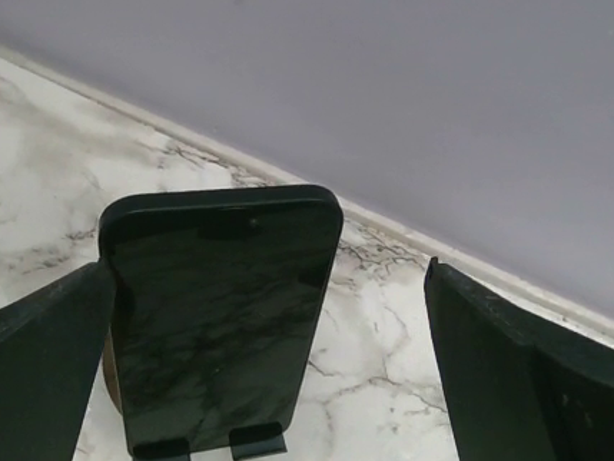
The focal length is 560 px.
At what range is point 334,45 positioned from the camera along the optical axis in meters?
0.23

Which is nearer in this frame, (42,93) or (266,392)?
(266,392)

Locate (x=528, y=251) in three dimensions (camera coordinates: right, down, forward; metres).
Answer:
(0.133, 0.012, 0.340)

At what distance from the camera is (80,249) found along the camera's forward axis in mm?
303

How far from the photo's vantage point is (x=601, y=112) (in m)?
0.21

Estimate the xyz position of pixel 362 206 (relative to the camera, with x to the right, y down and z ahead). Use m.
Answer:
(0.035, -0.015, 0.354)

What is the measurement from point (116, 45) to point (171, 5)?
0.06m

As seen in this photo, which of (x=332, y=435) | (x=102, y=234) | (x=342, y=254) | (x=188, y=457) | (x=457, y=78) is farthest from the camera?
(x=342, y=254)

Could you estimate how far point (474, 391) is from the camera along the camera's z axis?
113 mm

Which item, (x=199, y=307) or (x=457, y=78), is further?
(x=457, y=78)

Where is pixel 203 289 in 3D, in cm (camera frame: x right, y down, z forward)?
(-3.2, 1.8, 17.4)

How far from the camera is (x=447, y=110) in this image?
24.6 centimetres

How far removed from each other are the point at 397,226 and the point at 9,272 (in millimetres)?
225

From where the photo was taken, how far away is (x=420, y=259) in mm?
353

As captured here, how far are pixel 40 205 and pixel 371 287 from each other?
19.5 cm

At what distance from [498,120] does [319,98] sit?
0.08m

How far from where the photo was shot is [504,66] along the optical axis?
210 mm

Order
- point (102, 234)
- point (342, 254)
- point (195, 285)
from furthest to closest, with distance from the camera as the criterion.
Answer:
point (342, 254) → point (195, 285) → point (102, 234)

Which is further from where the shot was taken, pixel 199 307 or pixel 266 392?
pixel 266 392

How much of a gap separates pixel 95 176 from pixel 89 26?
82mm

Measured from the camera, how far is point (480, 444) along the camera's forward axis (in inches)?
4.39

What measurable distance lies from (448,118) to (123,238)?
159mm

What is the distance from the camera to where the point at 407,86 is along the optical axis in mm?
240
